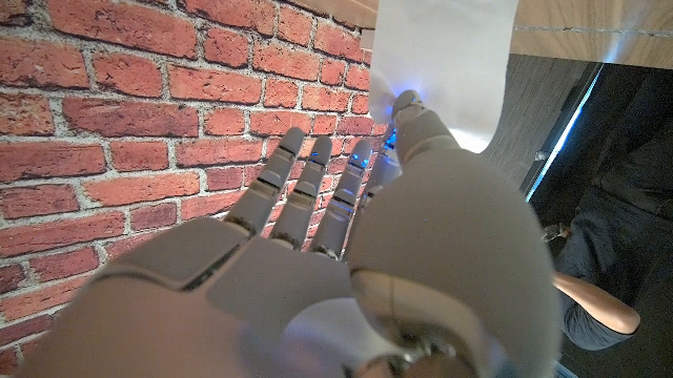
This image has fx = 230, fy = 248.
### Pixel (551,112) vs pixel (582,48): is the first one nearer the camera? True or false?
false

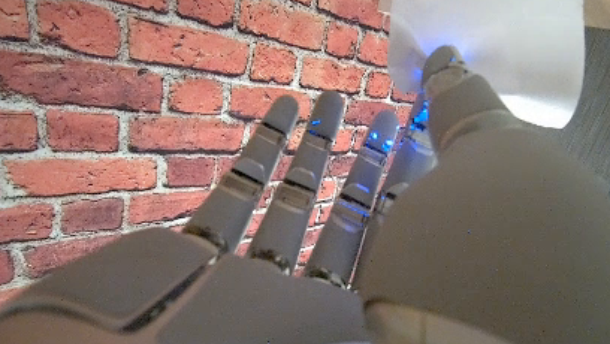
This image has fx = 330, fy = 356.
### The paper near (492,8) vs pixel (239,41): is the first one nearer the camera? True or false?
true

